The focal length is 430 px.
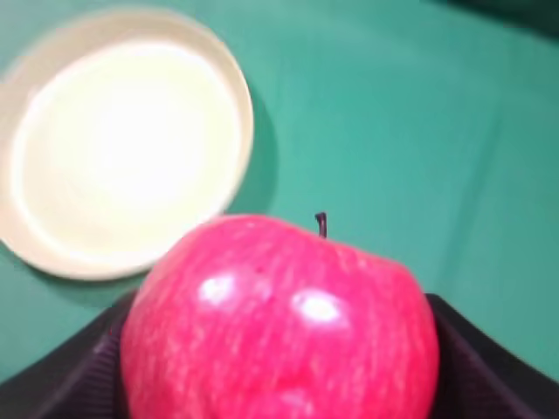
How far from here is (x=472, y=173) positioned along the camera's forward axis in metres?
0.292

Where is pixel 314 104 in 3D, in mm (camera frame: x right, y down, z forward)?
(27, -74, 324)

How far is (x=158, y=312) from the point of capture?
0.083 meters

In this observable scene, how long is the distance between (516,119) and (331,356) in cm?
29.1

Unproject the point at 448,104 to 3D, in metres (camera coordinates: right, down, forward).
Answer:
(0.123, -0.071, 0.314)

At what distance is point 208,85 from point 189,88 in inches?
0.57

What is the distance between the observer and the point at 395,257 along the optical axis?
0.274 metres

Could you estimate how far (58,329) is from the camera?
27.3 cm

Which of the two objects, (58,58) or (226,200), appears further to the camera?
(58,58)

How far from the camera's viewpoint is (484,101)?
0.312m

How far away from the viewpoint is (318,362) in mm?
75

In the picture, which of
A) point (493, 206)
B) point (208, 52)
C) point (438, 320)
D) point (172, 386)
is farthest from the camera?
point (208, 52)

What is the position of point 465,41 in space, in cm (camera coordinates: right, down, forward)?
(14.4, -12.4, 33.3)

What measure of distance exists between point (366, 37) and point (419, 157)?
0.367 ft

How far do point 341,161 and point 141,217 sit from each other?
0.472 ft

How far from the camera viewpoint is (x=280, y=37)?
0.350m

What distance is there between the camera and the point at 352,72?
0.332 meters

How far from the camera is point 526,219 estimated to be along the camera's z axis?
27.7cm

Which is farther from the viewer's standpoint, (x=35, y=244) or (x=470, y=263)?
(x=35, y=244)

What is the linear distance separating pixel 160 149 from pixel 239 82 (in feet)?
0.252

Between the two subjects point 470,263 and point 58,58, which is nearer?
point 470,263

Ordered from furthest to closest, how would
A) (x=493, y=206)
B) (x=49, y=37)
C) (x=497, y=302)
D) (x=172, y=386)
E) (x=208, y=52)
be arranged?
1. (x=49, y=37)
2. (x=208, y=52)
3. (x=493, y=206)
4. (x=497, y=302)
5. (x=172, y=386)

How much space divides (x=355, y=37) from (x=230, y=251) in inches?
11.91
